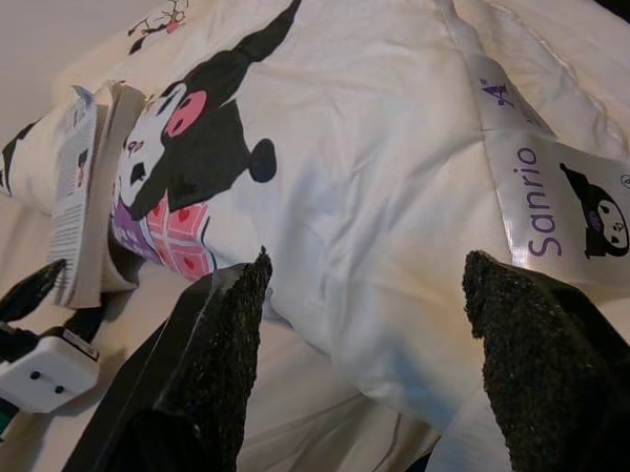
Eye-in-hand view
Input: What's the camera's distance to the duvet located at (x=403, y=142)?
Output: about 16.7 centimetres
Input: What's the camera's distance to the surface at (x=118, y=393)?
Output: about 6.4 centimetres
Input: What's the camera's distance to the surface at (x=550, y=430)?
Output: about 7.1 centimetres
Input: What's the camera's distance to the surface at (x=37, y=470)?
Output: about 28.4 centimetres
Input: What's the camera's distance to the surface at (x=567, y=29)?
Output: about 25.3 centimetres
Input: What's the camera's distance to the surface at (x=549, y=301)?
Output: about 7.5 centimetres
